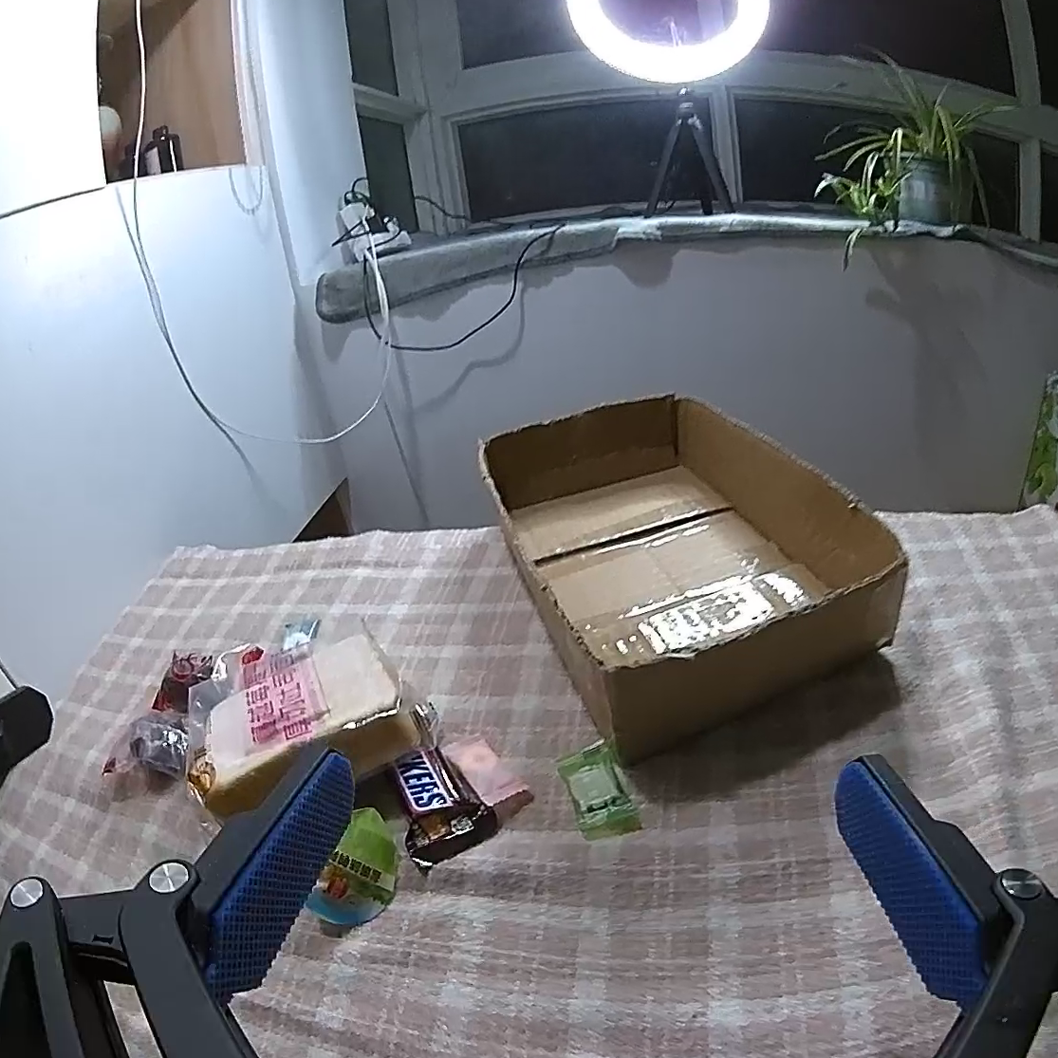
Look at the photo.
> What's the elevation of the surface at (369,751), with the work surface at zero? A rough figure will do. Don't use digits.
Three centimetres.
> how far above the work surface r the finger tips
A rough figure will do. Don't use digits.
Eleven centimetres.
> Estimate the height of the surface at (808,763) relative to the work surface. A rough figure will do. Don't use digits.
Zero centimetres.
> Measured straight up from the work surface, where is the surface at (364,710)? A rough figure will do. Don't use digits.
Five centimetres.
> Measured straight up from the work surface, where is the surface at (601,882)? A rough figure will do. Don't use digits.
Zero centimetres.
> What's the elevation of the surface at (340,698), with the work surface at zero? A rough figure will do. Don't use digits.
Five centimetres.
